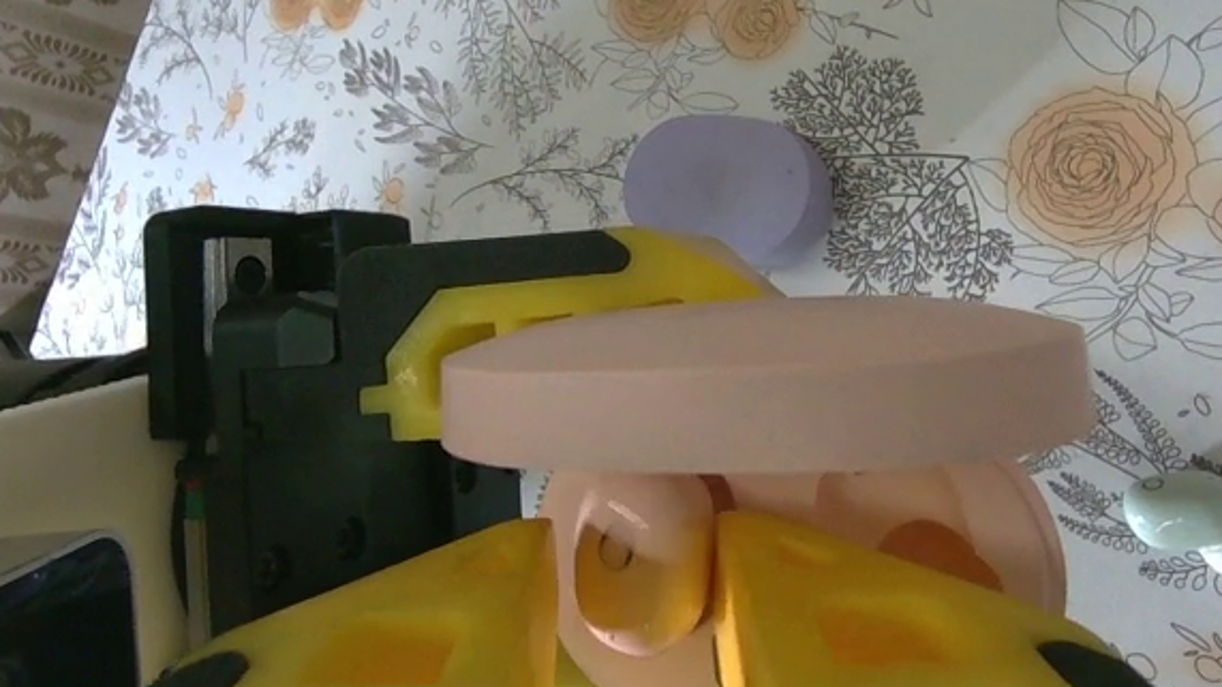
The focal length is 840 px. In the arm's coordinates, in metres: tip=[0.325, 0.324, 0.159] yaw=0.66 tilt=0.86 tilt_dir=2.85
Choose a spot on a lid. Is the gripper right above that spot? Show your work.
Lid: pixel (762, 379)
Where the gripper would land: (639, 557)
Error right in the picture ≈ 0.029 m
Error up in the picture ≈ 0.017 m
Picture right, in the arm's axes = (cos(yaw), sin(yaw)) = (cos(0.66), sin(0.66)) = (0.790, 0.613)
Picture up, in the arm's axes = (-sin(yaw), cos(yaw)) = (-0.613, 0.790)
Move = error right · picture right + error up · picture up = 0.029 · (0.790, 0.613) + 0.017 · (-0.613, 0.790) = (0.012, 0.031) m
Target = tip + move = (0.325, 0.324) + (0.012, 0.031) = (0.337, 0.355) m
Length of the move = √(0.012² + 0.031²) = 0.033 m
Lined up (within 0.02 m)? 0.033 ≥ 0.02, so no
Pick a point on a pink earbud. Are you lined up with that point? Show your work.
Pink earbud: pixel (645, 561)
Where the gripper would land: (639, 557)
Error right in the picture ≈ 0.006 m
Error up in the picture ≈ 0.001 m
Picture right, in the arm's axes = (cos(yaw), sin(yaw)) = (cos(0.66), sin(0.66)) = (0.790, 0.613)
Picture up, in the arm's axes = (-sin(yaw), cos(yaw)) = (-0.613, 0.790)
Move = error right · picture right + error up · picture up = 0.006 · (0.790, 0.613) + 0.001 · (-0.613, 0.790) = (0.004, 0.004) m
Target = tip + move = (0.325, 0.324) + (0.004, 0.004) = (0.329, 0.328) m
Length of the move = √(0.004² + 0.004²) = 0.006 m
Lined up (within 0.02 m)? 0.006 < 0.02, so yes
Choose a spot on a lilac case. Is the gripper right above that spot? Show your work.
Lilac case: pixel (726, 191)
Where the gripper would land: (639, 557)
Error right in the picture ≈ -0.046 m (measured in the arm's xy plane; from this camera angle, the point appears right of the landing spot)
Error up in the picture ≈ 0.078 m
Picture right, in the arm's axes = (cos(yaw), sin(yaw)) = (cos(0.66), sin(0.66)) = (0.790, 0.613)
Picture up, in the arm's axes = (-sin(yaw), cos(yaw)) = (-0.613, 0.790)
Move = error right · picture right + error up · picture up = -0.046 · (0.790, 0.613) + 0.078 · (-0.613, 0.790) = (-0.084, 0.033) m
Target = tip + move = (0.325, 0.324) + (-0.084, 0.033) = (0.241, 0.357) m
Length of the move = √((-0.084)² + 0.033²) = 0.090 m
Lined up (within 0.02 m)? 0.090 ≥ 0.02, so no
